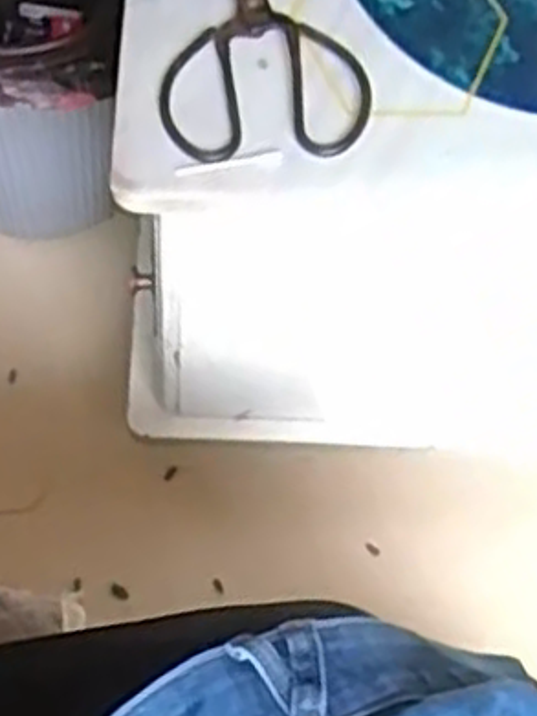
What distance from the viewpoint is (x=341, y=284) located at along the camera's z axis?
0.734 metres

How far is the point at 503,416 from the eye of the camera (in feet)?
2.828

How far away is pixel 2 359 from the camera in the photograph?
1023 mm

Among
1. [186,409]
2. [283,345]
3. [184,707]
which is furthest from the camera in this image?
[186,409]

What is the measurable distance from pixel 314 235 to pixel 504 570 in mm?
395

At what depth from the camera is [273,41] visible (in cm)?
68.4

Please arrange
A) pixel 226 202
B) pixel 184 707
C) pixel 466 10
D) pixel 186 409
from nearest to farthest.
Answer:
1. pixel 184 707
2. pixel 226 202
3. pixel 466 10
4. pixel 186 409

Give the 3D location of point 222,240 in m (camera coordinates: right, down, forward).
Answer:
(-0.027, -0.069, 0.679)

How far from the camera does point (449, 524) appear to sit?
0.944m

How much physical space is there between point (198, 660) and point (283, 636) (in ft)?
0.118

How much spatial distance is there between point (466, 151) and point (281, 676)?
1.153ft

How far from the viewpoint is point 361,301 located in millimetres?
752

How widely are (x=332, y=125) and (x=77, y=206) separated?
464 mm

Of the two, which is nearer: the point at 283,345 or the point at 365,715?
the point at 365,715

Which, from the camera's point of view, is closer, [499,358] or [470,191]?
[470,191]

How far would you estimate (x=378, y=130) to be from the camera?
65.6cm

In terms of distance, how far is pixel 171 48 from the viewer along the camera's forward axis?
0.680m

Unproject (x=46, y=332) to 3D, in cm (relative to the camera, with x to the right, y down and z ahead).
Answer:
(-20.3, -2.4, 103.4)

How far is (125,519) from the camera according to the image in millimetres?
958

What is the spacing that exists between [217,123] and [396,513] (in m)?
0.422

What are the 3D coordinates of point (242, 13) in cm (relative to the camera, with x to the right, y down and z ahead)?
(-1.6, -20.1, 68.8)

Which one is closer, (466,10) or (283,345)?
(466,10)

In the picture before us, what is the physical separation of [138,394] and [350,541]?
223 millimetres
